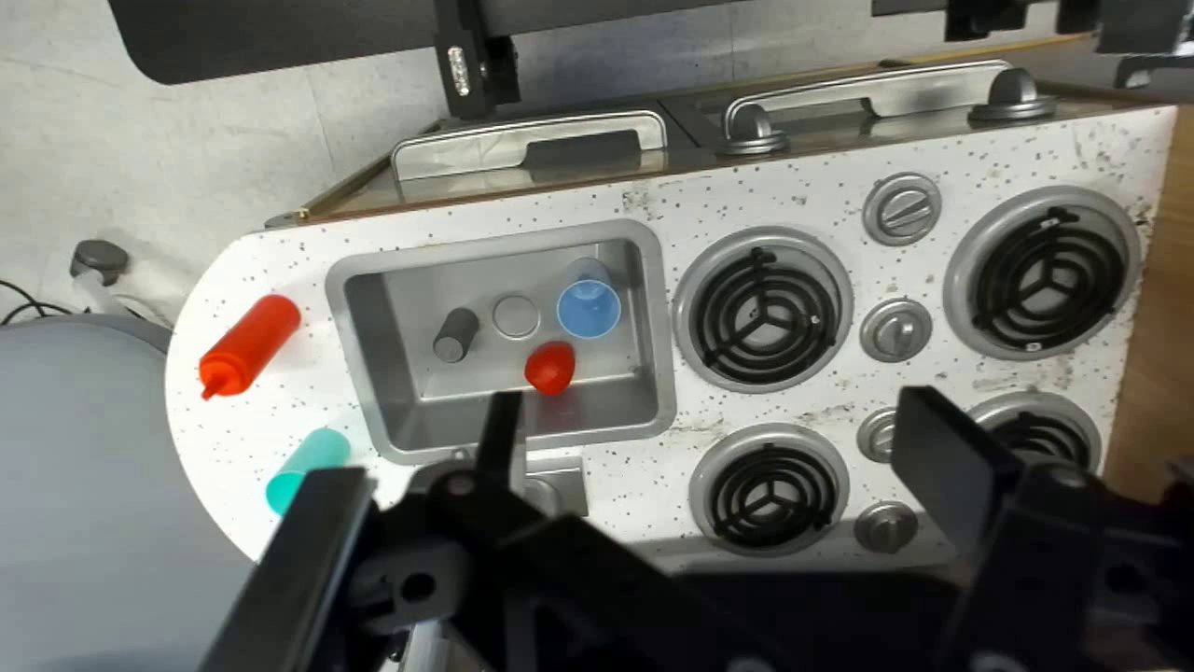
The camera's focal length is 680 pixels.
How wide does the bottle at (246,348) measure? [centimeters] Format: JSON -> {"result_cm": 3.3}
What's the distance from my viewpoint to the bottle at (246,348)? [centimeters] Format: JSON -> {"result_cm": 45.1}
